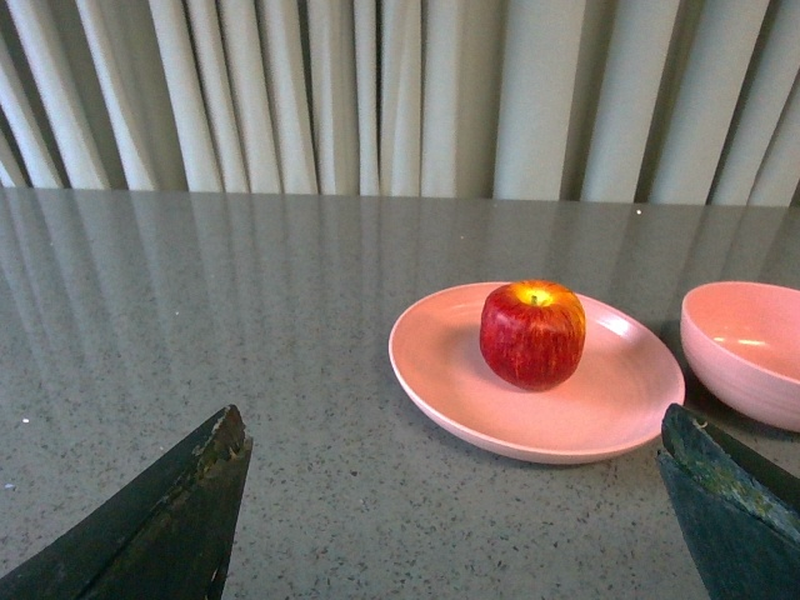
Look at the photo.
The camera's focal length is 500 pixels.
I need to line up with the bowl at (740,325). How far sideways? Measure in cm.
25.1 cm right

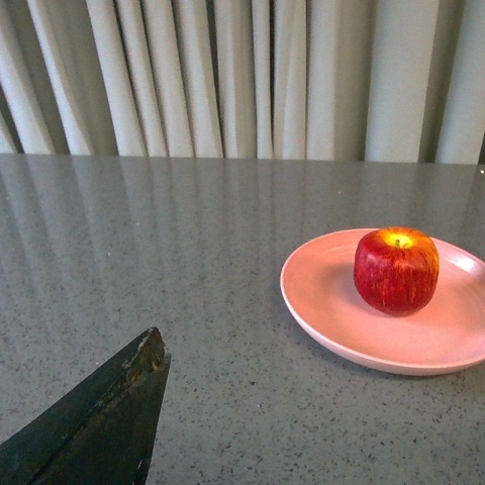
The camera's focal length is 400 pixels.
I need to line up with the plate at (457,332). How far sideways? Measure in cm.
12.6 cm right

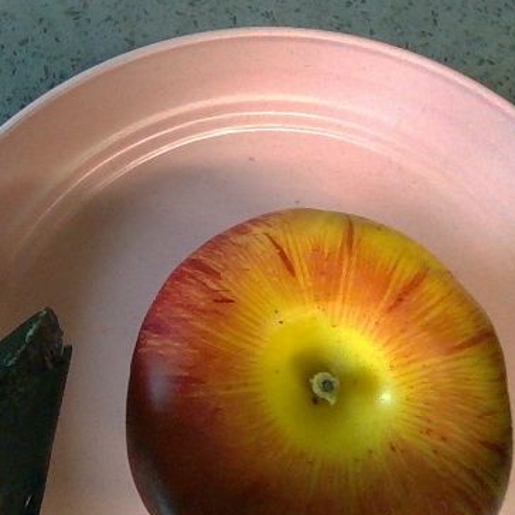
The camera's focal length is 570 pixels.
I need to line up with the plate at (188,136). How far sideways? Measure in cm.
2.3 cm left

